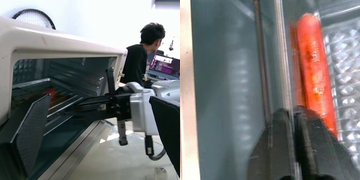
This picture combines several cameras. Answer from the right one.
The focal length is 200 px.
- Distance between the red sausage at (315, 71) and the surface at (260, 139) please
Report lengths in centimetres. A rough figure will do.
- 6 cm.
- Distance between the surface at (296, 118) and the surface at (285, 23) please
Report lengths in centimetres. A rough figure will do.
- 5 cm.
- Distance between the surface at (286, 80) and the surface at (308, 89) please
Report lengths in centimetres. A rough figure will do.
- 3 cm.
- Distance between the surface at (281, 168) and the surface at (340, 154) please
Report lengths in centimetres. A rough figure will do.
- 2 cm.
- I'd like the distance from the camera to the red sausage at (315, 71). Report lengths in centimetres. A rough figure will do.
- 12 cm.
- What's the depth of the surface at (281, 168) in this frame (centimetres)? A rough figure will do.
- 6 cm.
